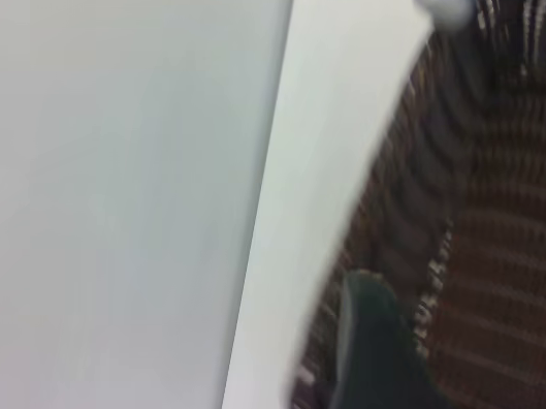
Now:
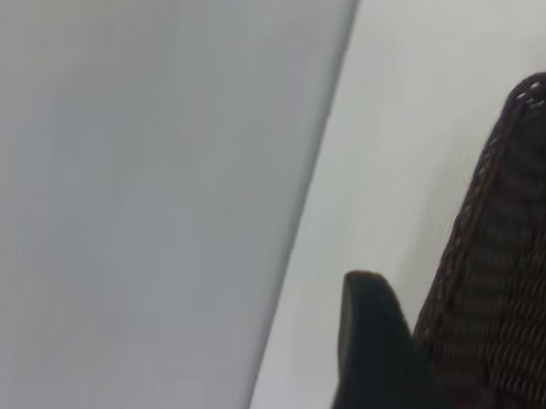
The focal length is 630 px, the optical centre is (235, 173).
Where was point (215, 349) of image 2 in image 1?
[174, 369]
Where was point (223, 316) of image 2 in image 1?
[180, 332]
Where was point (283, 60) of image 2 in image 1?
[222, 40]
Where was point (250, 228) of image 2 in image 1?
[202, 232]
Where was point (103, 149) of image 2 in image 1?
[18, 163]
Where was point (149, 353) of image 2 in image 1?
[99, 386]
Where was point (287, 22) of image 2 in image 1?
out of view
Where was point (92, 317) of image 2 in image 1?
[26, 357]
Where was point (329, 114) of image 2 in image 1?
[279, 96]
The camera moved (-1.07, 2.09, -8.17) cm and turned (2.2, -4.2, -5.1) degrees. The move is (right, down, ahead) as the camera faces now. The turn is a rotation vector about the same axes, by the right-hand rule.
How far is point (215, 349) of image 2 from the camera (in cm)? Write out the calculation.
Match in image 1: (174, 369)
Lens distortion: small
Corrected for the turn = (174, 369) rotated by (-2.2, 4.2, 5.1) degrees = (201, 390)
Parallax in y = 390 − 349 = 41 px
Pixels from centre = 390 − 173 = 217 px
Depth = (focal length × move down − pixels from centre × move ahead) / parallax = (630 × 2.09 − 217 × (-8.17)) / 41 = (1316.7 − (-1772.89)) / 41 = 3089.59 / 41 = 75.4 cm
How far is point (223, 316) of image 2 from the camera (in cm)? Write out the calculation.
Match in image 1: (180, 332)
Lens distortion: small
Corrected for the turn = (180, 332) rotated by (-2.2, 4.2, 5.1) degrees = (211, 354)
Parallax in y = 354 − 316 = 38 px
Pixels from centre = 354 − 173 = 181 px
Depth = (focal length × move down − pixels from centre × move ahead) / parallax = (630 × 2.09 − 181 × (-8.17)) / 38 = (1316.7 − (-1478.77)) / 38 = 2795.47 / 38 = 73.6 cm
